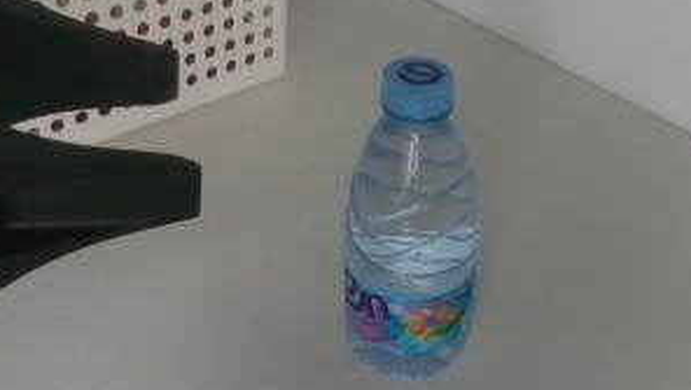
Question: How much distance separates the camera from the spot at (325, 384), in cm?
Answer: Around 52.1cm.

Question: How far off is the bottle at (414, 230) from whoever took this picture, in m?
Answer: Around 0.461m.

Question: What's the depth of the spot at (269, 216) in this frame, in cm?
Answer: Around 63.4cm.

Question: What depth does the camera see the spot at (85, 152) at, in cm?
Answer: Around 33.4cm.

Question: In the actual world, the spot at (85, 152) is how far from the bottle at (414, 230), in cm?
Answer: Around 16.9cm.

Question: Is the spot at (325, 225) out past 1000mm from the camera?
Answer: No.

